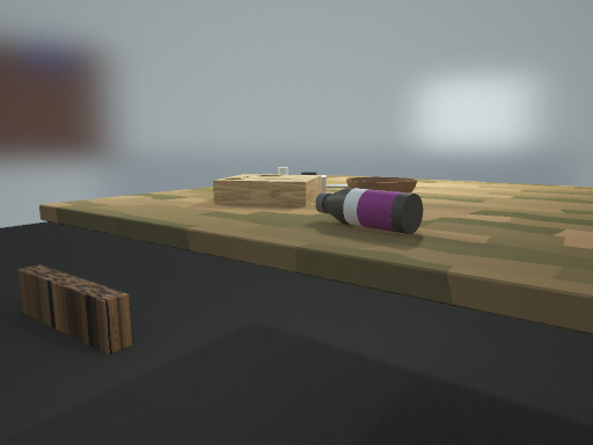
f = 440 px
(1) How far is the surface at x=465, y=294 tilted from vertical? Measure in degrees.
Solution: 0 degrees
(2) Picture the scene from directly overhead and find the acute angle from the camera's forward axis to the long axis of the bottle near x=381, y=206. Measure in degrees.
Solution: 44 degrees
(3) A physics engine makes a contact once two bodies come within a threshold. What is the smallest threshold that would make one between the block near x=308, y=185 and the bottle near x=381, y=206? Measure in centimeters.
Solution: 13.0 cm
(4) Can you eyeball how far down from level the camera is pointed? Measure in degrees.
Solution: 10 degrees
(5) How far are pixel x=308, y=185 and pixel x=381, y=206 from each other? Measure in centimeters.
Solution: 27.6 cm
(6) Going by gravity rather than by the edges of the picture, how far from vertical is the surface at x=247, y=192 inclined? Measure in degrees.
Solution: 0 degrees
